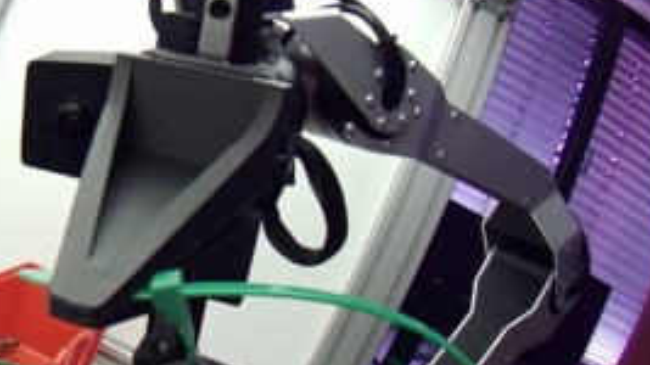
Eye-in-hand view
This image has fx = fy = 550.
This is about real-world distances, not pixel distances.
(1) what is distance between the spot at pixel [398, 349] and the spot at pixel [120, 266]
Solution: 4.8 feet
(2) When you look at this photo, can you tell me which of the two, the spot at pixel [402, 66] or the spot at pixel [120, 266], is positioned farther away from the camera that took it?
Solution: The spot at pixel [402, 66]
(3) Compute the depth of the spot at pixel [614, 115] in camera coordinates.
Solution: 8.3 feet
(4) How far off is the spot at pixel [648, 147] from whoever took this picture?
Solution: 8.3 feet
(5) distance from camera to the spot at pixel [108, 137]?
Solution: 0.4 feet
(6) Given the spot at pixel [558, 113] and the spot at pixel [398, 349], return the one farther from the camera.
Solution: The spot at pixel [558, 113]
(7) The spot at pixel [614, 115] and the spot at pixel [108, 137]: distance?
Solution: 9.4 feet
